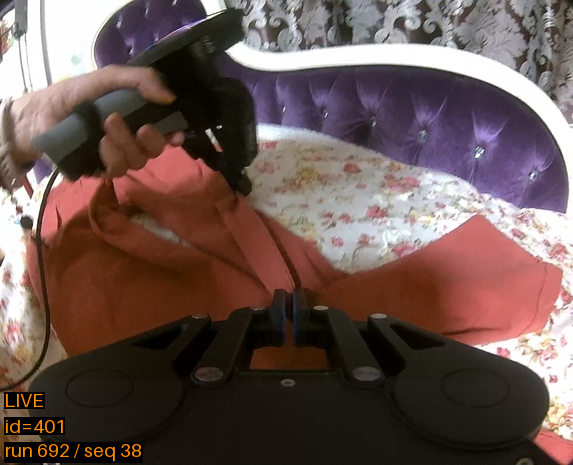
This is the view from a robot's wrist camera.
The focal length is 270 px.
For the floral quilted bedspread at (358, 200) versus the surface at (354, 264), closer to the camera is the surface at (354, 264).
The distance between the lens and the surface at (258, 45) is 21.9 inches.
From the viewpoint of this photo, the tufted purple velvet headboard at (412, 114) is 14.9 inches away.
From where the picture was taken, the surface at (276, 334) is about 3.6 inches away.
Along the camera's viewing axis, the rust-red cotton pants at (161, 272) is 9.7 inches out.
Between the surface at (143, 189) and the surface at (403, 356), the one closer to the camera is the surface at (403, 356).
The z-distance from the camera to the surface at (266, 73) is 21.1 inches.
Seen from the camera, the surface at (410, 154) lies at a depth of 16.1 inches.
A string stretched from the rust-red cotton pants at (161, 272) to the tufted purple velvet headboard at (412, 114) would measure 16.9 inches.
